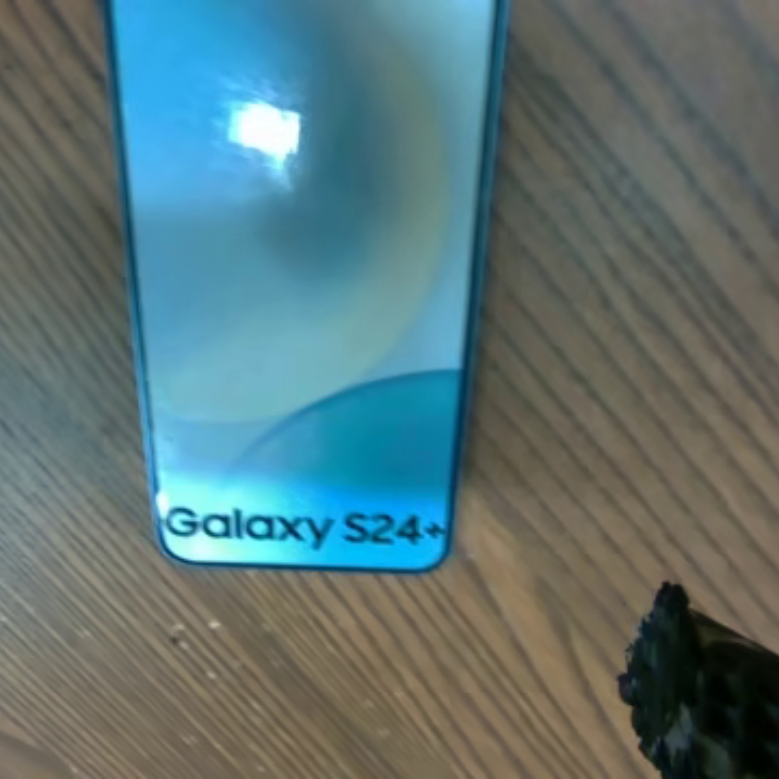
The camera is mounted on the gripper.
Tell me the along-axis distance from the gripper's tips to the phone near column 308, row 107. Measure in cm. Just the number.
7.8
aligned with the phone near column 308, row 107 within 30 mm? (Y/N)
N
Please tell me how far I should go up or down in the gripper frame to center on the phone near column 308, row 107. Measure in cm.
up by 6.2
